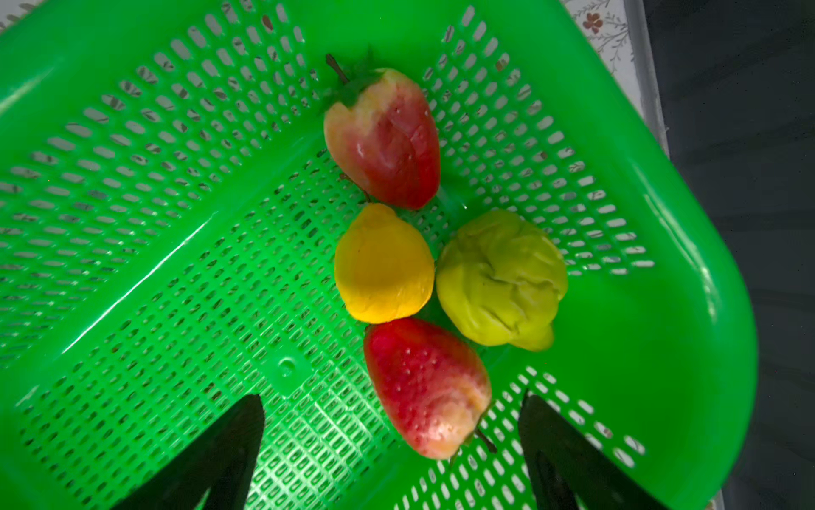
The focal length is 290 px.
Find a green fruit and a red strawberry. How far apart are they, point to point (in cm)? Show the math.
Green fruit: at (502, 279), depth: about 13.6 cm
Red strawberry: at (423, 388), depth: about 14.8 cm
Offset across the image: about 6.5 cm
Depth offset = 14.8 - 13.6 = 1.2 cm
Straight-line distance = sqrt(offset across the image^2 + depth offset^2) = sqrt(6.5^2 + 1.2^2) = 6.6 cm
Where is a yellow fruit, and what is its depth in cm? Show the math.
Location: (383, 264)
Opposite edges: (348, 311), (416, 229)
Size in pixels = sqrt((416 - 348)^2 + (311 - 229)^2) = 107 px
Actual size: about 5.3 cm
Distance from the camera = focal length * actual size / size in pixels = 290 * 5.3 / 107 = 14.4 cm
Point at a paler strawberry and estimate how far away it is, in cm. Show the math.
Location: (383, 137)
Opposite edges: (357, 97), (433, 197)
Size in pixels = sqrt((433 - 357)^2 + (197 - 97)^2) = 126 px
Actual size: about 6.7 cm
Distance from the camera = focal length * actual size / size in pixels = 290 * 6.7 / 126 = 15.4 cm
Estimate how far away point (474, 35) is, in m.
0.122
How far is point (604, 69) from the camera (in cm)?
10.4
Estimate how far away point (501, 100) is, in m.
0.134
